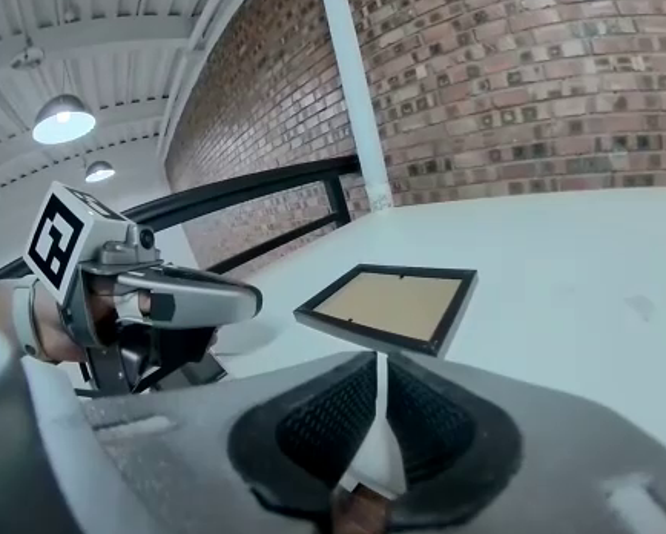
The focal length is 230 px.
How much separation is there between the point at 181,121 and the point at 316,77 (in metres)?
2.730

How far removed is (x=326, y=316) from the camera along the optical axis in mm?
217

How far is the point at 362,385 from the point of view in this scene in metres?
0.102

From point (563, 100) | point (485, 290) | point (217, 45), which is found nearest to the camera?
point (485, 290)

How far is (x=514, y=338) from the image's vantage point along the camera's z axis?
13.3cm

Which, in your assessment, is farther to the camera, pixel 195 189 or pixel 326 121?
pixel 326 121

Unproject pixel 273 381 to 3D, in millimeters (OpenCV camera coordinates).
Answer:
(-22, 42, 83)

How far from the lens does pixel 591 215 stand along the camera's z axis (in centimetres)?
22.4

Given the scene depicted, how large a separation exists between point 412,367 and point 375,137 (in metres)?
0.839

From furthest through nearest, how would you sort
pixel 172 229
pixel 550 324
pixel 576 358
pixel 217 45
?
pixel 172 229 → pixel 217 45 → pixel 550 324 → pixel 576 358

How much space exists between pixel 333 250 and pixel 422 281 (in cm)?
24.3

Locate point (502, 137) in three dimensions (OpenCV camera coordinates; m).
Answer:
(0.540, -0.418, 0.554)

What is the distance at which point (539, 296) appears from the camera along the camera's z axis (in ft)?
0.505

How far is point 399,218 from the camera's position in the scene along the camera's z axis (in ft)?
1.757

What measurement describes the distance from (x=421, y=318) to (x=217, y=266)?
65.9cm

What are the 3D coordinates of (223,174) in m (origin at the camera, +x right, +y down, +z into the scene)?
(-1.090, -0.864, 2.111)

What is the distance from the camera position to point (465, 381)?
7.5cm

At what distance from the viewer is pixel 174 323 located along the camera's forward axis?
0.478ft

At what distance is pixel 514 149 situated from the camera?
1.788ft

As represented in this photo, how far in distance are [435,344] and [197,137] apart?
122.18 inches

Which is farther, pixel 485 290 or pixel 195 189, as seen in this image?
pixel 195 189

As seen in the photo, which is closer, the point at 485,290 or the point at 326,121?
the point at 485,290

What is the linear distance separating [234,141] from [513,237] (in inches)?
82.01
